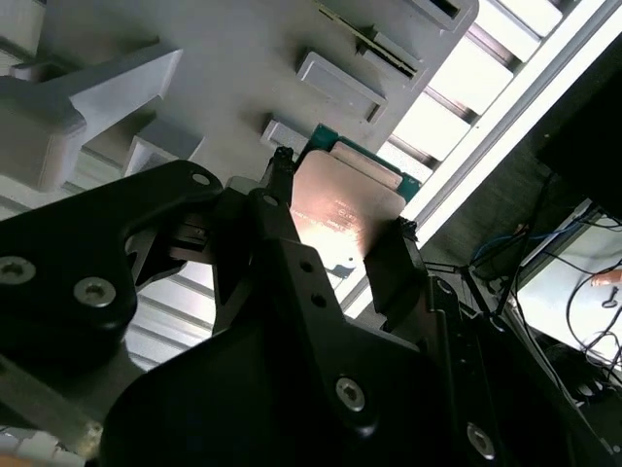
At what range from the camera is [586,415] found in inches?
64.65

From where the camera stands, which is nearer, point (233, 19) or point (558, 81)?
point (233, 19)

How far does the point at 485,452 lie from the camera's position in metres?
0.064

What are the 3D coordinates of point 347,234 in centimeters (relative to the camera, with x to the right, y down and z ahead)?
(1.5, 0.1, 15.3)

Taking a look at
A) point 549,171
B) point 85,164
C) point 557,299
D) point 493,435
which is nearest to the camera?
point 493,435

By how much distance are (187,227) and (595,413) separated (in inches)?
83.10

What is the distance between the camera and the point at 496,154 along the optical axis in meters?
0.276

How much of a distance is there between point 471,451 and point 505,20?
25.2cm

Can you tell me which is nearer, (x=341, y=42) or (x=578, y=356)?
(x=341, y=42)

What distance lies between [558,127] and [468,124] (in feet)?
3.498

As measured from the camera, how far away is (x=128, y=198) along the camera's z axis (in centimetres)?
8.7

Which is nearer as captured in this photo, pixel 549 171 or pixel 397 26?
pixel 397 26

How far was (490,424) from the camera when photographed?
71 mm

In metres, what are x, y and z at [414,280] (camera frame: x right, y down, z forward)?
(0.034, 0.016, 0.125)

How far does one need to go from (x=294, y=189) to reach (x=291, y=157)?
0.52 inches

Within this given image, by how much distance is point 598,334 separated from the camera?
138.4cm

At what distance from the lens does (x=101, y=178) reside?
0.947 ft

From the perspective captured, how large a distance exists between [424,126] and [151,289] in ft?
0.877

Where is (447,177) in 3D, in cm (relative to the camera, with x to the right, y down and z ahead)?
(10.2, -4.0, 28.6)

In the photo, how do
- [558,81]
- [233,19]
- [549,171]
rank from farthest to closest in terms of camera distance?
[549,171] → [558,81] → [233,19]

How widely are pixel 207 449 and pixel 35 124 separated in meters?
0.115

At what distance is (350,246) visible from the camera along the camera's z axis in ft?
0.511

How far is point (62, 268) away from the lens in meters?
0.064
